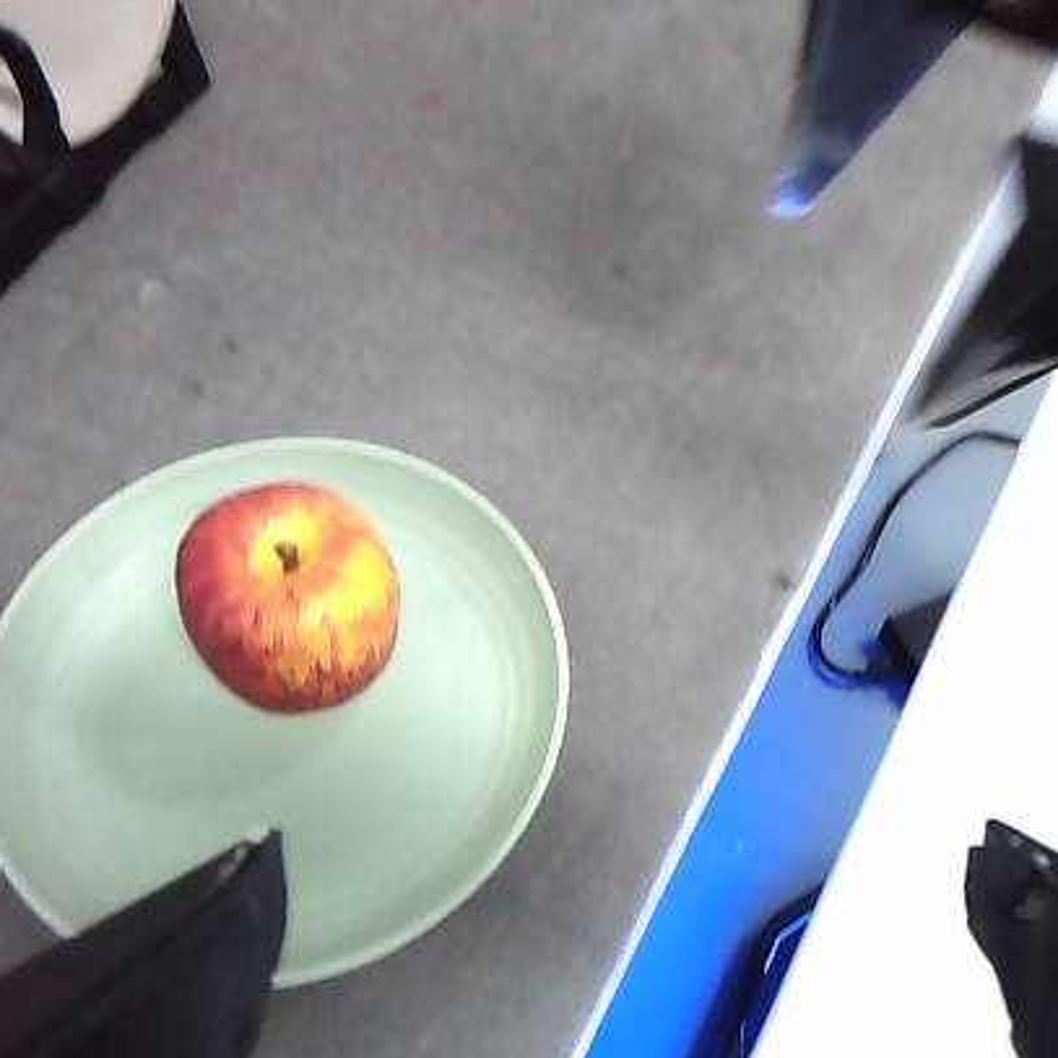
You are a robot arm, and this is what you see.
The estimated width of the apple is 60 mm.
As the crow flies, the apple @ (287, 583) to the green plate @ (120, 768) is 132 mm.
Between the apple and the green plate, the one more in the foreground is the apple.
